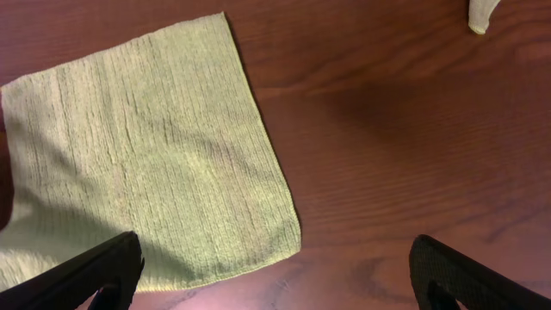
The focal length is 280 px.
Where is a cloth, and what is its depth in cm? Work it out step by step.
Location: (142, 155)
Edges: (84, 58), (161, 289)
Span in pixels = √((161 - 84)² + (289 - 58)²) = 243 px
Actual span ≈ 29.3 cm
Distance = focal length × actual span / span in pixels = 280 × 29.3 / 243 = 33.8 cm
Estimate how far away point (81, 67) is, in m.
0.345
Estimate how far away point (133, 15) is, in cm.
35.2
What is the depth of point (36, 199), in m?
0.319
